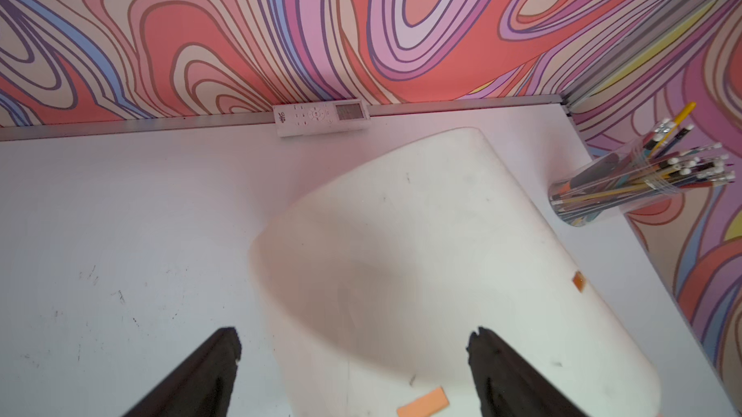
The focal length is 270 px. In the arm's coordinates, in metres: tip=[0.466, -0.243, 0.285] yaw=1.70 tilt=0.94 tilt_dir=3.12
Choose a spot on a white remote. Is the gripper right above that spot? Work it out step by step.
White remote: at (321, 117)
Going straight down, the gripper lands at: (334, 342)
Gap right in the image ≈ 0.001 m
Gap up in the image ≈ 0.294 m
Image right, in the arm's axes = (cos(yaw), sin(yaw)) = (cos(1.70), sin(1.70)) = (-0.129, 0.992)
Image up, in the arm's axes = (-sin(yaw), cos(yaw)) = (-0.992, -0.129)
Move = gap right × image right + gap up × image up = 0.001 × (-0.129, 0.992) + 0.294 × (-0.992, -0.129) = (-0.292, -0.037) m
Target = tip + move = (0.466, -0.243) + (-0.292, -0.037) = (0.174, -0.280) m
Length of the move = √((-0.292)² + (-0.037)²) = 0.294 m
Lined up (within 0.02 m)? 0.294 ≥ 0.02, so no
